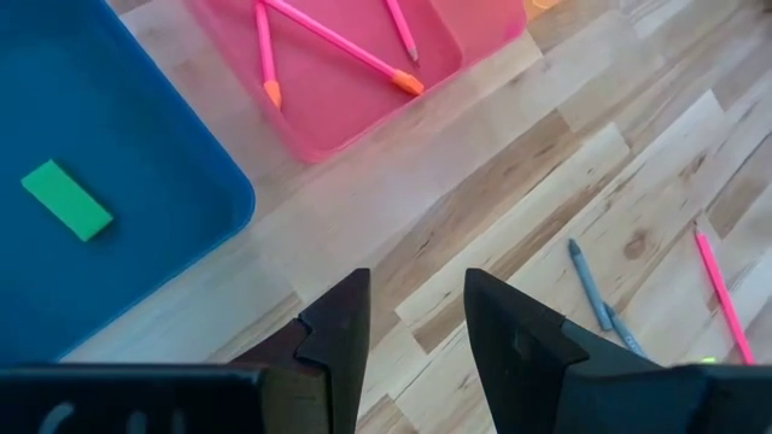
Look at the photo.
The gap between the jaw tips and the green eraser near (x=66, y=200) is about 23.0 cm.
